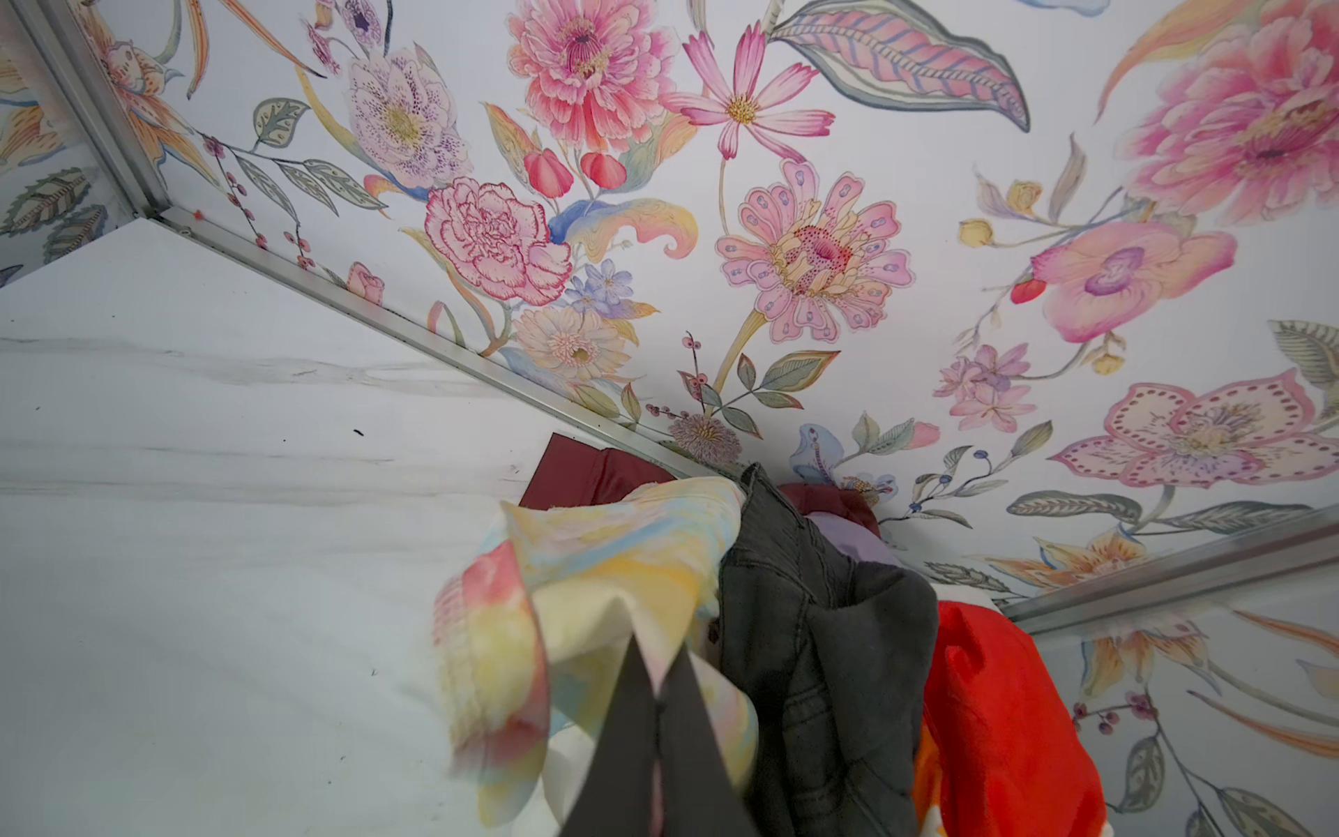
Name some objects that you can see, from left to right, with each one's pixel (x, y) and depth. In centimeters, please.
- maroon cloth: [570, 473], 51.8 cm
- maroon cloth: [849, 505], 55.9 cm
- lavender cloth: [849, 538], 52.5 cm

